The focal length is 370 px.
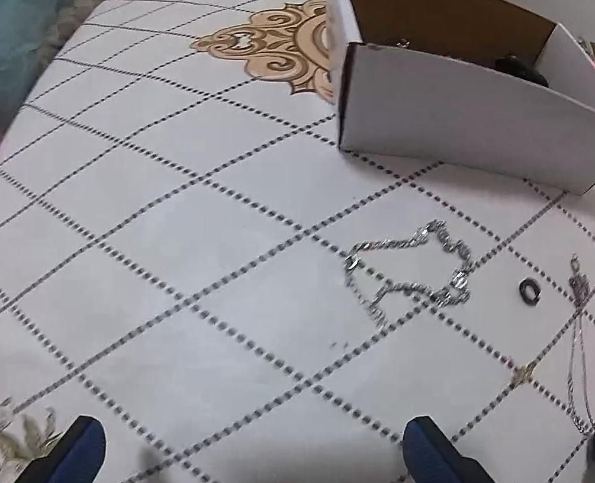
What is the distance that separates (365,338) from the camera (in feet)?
0.486

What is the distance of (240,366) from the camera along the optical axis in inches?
5.55

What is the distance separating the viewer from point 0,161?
0.643 ft

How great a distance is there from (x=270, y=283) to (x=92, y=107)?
0.600 feet

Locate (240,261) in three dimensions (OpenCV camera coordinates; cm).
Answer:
(-2.5, 0.9, 16.2)

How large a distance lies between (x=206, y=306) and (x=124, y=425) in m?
0.064

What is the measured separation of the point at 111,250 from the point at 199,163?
0.214 ft

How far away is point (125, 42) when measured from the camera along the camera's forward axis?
0.255 meters

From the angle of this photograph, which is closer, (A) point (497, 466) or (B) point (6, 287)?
(A) point (497, 466)

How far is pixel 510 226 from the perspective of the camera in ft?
0.586

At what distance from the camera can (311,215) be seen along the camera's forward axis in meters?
0.175

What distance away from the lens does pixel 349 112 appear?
16.7 centimetres

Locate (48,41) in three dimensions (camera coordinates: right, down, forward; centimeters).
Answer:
(-24.4, -22.9, 27.5)

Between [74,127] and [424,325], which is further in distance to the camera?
[74,127]

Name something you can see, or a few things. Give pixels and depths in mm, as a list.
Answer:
- white tablecloth (190,266): 161 mm

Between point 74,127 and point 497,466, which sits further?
point 74,127

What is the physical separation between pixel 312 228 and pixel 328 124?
0.235ft

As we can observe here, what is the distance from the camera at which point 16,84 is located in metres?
0.229
